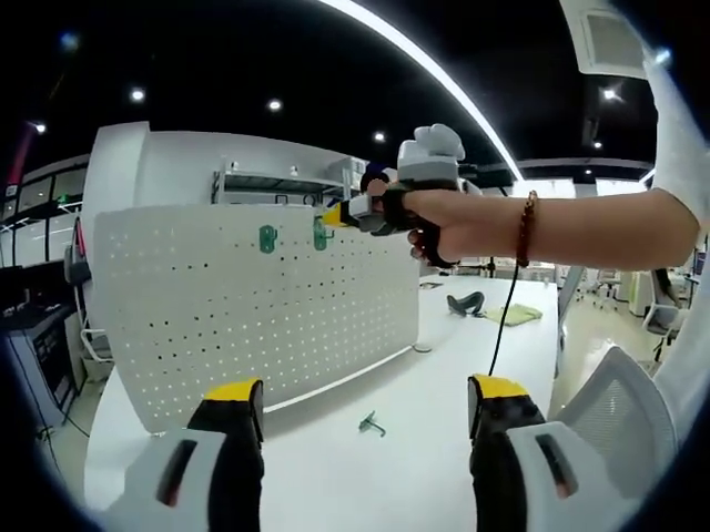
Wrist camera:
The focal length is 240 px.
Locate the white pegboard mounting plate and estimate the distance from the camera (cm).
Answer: (255, 310), 34.9 centimeters
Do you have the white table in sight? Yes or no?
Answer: Yes.
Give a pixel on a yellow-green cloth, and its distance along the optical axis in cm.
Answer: (513, 314), 82.3 centimeters
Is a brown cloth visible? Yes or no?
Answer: No.
